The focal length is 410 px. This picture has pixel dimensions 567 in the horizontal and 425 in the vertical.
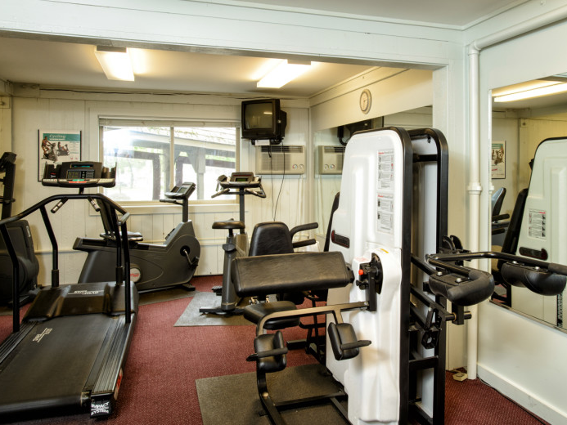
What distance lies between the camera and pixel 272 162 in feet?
19.2

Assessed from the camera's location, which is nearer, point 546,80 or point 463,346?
point 546,80

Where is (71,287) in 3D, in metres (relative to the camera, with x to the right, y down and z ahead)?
(-1.89, 0.67, 3.71)

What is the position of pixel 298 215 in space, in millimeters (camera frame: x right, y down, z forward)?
(215, 42, 6062)

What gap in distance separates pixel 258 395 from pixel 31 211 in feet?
6.53

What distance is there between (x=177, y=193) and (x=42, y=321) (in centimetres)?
216

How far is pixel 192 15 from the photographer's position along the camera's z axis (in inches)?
94.3

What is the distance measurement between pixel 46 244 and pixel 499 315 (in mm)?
5006

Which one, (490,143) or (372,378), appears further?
(490,143)

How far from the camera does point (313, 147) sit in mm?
5987

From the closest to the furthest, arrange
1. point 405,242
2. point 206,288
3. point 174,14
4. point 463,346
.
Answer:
point 405,242 → point 174,14 → point 463,346 → point 206,288

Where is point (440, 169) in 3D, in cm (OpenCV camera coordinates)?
(80, -22, 212)

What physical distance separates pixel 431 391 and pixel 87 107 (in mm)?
5034

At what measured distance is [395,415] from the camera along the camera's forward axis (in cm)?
204

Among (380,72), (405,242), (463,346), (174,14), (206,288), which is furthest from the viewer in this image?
(206,288)

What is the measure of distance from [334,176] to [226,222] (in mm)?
2148

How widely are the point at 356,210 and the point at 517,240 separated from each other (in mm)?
1249

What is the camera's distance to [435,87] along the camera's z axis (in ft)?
9.65

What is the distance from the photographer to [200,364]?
3.10 meters

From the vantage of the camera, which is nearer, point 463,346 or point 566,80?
point 566,80

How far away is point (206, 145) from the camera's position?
583cm

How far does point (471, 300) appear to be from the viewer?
5.16 feet

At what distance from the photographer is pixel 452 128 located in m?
2.85
